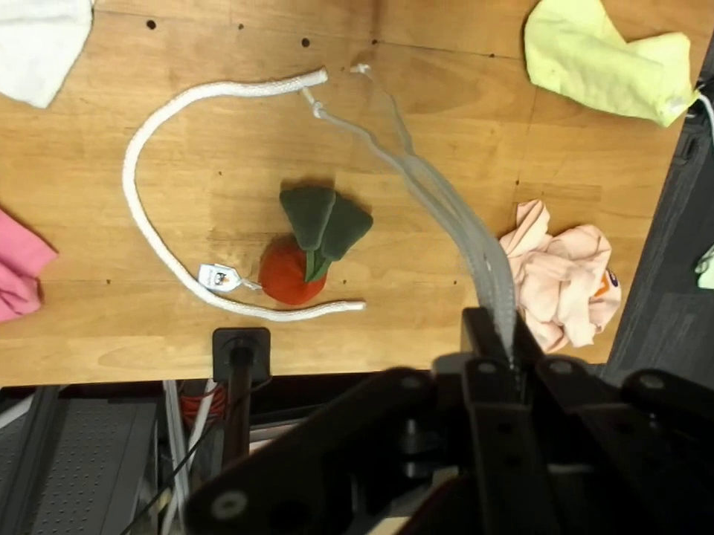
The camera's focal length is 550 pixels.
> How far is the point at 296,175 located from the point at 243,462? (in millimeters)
600 mm
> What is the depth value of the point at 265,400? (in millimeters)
1361 mm
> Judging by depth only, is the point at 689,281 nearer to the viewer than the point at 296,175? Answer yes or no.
no
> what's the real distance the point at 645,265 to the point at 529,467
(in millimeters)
2162 mm
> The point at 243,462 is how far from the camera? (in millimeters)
96 mm
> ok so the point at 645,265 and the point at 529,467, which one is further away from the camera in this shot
the point at 645,265
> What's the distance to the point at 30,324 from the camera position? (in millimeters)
708 mm
